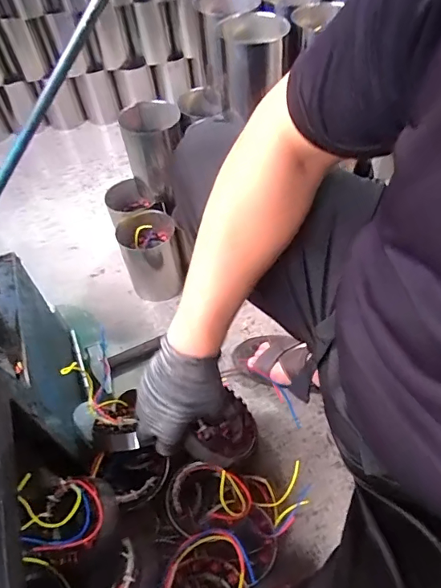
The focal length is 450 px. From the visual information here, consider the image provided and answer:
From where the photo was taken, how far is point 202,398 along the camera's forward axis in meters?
0.509

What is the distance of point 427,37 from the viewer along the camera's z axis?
0.246 meters

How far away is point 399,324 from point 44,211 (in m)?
1.127

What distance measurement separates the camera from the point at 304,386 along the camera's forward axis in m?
0.521

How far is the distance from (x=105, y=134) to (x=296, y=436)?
44.38 inches

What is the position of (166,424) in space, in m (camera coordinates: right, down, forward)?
(-0.061, 0.150, 0.507)

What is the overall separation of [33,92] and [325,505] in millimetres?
1443

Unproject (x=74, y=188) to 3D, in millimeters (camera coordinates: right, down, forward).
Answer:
(-406, -291, 1323)

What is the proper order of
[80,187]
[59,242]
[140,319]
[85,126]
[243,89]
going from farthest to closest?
[85,126]
[80,187]
[59,242]
[140,319]
[243,89]

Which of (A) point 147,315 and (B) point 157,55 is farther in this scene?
(B) point 157,55

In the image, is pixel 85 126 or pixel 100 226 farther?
pixel 85 126

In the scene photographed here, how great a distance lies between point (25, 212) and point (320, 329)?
3.260ft

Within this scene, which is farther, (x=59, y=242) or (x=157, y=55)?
(x=157, y=55)

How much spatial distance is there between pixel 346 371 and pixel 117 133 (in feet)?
4.414

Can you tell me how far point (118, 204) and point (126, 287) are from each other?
0.194 m

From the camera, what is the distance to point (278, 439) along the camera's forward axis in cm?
79.0

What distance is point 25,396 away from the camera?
59.6 cm

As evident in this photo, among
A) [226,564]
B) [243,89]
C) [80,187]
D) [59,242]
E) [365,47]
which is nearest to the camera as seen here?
[365,47]

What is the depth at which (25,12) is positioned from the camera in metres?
1.262

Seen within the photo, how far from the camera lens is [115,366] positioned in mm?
894

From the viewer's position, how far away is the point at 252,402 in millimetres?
848

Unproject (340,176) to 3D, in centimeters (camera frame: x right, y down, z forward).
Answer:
(13.4, -13.0, 50.5)

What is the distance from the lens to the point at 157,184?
112.1 cm
